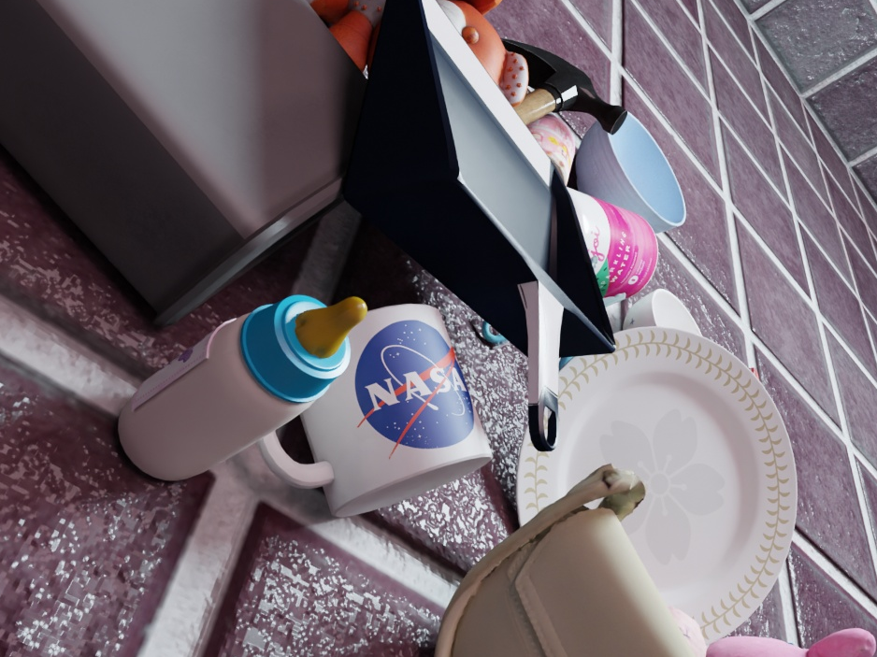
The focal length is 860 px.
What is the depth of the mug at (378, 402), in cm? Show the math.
Edge pixels: (260, 452), (464, 376)
Actual span ≈ 11.8 cm
Span in pixels = √((464 - 260)² + (452 - 376)²) = 218 px
Distance from the camera = focal length · actual span / span in pixels = 860 · 11.8 / 218 = 46.6 cm
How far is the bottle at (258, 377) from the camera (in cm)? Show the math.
Edge pixels: (134, 466), (361, 299)
Actual span ≈ 12.3 cm
Span in pixels = √((361 - 134)² + (466 - 299)²) = 282 px
Distance from the camera = focal length · actual span / span in pixels = 860 · 12.3 / 282 = 37.5 cm
